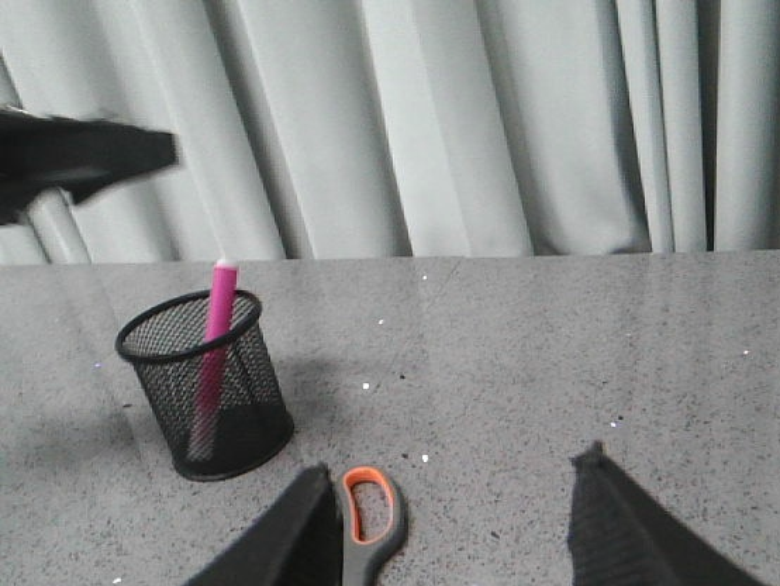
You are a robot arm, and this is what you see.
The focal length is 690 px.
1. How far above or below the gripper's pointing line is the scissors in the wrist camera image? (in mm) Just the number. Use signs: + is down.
167
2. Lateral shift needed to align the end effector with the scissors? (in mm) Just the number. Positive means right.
-45
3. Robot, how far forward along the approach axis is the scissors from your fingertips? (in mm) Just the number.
194
